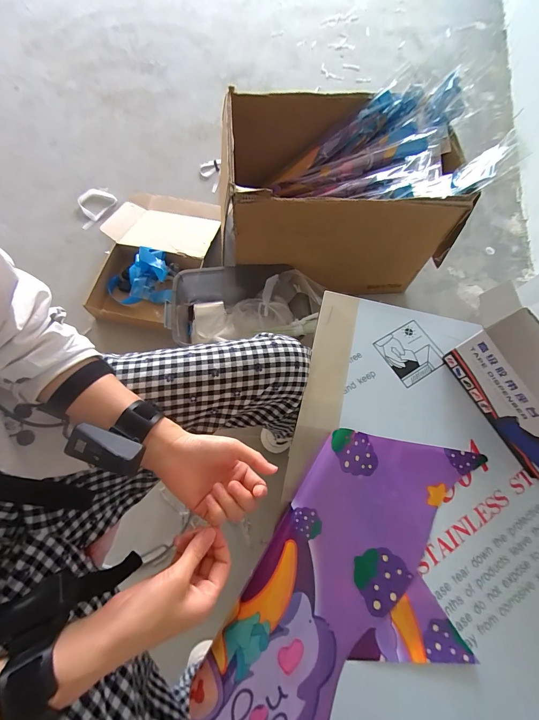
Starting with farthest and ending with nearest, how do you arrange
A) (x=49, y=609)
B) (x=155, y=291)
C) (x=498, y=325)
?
(x=155, y=291) → (x=498, y=325) → (x=49, y=609)

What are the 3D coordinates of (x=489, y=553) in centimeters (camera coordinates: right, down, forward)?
(29.4, 25.9, 40.1)

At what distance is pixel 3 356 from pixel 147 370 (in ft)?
0.456

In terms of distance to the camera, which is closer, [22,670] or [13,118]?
[22,670]

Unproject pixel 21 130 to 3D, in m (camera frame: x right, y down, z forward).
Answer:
(-1.184, -1.092, 1.432)

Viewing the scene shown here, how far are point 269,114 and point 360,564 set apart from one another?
3.748 ft

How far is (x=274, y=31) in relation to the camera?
1597 millimetres

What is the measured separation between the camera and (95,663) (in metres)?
0.235

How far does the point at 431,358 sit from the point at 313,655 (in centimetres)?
43.8

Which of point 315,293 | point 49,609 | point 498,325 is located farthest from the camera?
point 315,293

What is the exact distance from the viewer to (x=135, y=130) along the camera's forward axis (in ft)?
4.387

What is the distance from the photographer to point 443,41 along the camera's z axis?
1772 mm

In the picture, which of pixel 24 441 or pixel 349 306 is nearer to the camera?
pixel 24 441

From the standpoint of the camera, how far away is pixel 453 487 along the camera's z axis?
0.427m

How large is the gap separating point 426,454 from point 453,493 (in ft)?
0.195

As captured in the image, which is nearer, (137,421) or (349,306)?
(137,421)

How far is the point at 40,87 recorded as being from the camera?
1.438 meters

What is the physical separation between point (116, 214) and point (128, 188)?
0.697 feet

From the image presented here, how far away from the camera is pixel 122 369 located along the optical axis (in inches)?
15.12

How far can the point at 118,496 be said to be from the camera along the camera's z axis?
424mm

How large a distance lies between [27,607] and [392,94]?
124.1 cm

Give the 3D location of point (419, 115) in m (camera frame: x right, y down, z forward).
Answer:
(0.427, -0.697, 0.855)

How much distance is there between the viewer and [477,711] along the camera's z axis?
1.180 ft
